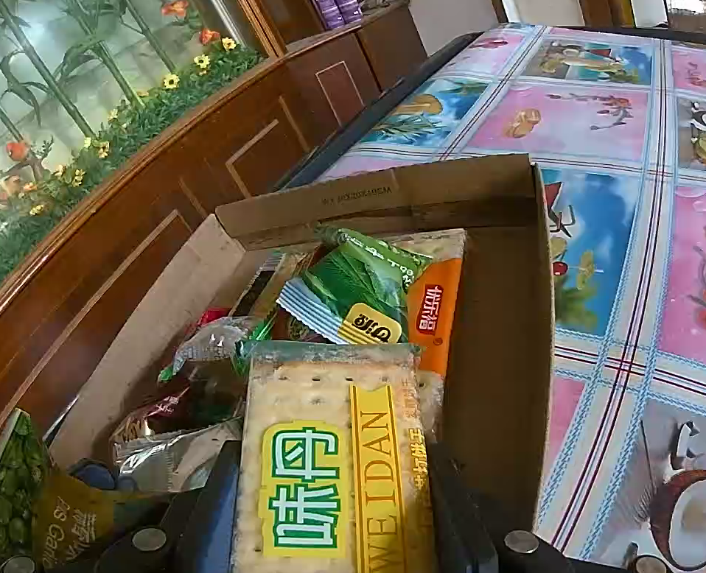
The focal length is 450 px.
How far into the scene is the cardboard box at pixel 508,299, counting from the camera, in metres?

About 0.183 meters.

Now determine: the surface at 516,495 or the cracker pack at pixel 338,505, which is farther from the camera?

The surface at 516,495.

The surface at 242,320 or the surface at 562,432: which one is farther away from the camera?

The surface at 242,320.

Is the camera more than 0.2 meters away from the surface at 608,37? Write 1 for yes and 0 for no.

1

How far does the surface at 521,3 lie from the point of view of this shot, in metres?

About 1.180 meters.

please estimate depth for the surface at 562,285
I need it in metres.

About 0.187 meters.

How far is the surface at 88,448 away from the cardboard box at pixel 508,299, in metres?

About 0.214 meters.

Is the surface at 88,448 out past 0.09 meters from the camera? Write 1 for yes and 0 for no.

1

